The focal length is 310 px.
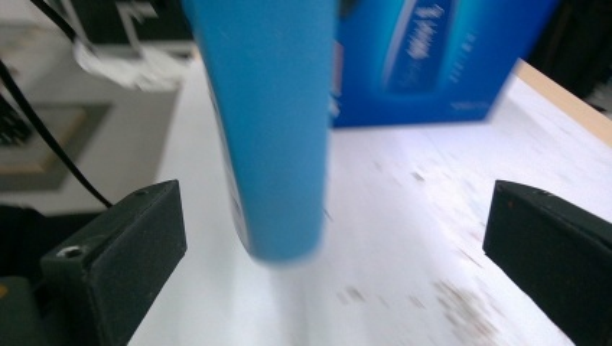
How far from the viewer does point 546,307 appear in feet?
0.242

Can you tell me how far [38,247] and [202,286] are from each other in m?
0.252

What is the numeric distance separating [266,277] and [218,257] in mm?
42

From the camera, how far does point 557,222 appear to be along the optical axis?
70mm

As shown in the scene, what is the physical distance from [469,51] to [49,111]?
200.1 cm

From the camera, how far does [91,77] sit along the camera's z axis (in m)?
1.906

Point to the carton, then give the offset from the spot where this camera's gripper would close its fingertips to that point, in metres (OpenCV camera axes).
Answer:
(433, 65), offset (0.124, -0.117, 0.211)

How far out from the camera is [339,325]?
0.210 meters

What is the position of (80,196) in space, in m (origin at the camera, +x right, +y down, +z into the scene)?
(-0.864, 0.093, 1.195)

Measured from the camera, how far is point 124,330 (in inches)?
2.52

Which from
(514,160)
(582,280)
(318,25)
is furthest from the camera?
(514,160)

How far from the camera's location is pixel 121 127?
1.548m

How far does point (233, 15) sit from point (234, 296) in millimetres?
195

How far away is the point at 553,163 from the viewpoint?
33.7 cm

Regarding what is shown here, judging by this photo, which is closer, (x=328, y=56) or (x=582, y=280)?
(x=582, y=280)

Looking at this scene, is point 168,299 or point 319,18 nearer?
point 319,18

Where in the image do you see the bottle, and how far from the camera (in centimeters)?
(270, 130), 10.3 centimeters

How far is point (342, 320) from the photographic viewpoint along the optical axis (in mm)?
212

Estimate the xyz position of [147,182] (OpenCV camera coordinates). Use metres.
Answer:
(-0.643, 0.040, 1.278)
